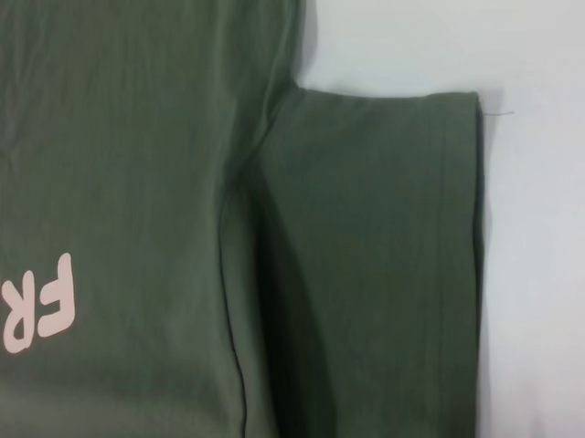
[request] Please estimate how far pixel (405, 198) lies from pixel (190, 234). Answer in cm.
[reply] about 11.8 centimetres
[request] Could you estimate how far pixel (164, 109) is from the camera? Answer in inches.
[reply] about 12.5 inches
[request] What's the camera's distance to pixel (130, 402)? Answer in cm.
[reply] about 28.7 centimetres
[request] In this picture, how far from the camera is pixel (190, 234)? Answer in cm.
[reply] about 28.7 centimetres
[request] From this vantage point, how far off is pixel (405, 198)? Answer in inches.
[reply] about 8.9 inches
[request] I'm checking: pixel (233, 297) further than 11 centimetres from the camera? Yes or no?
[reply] yes
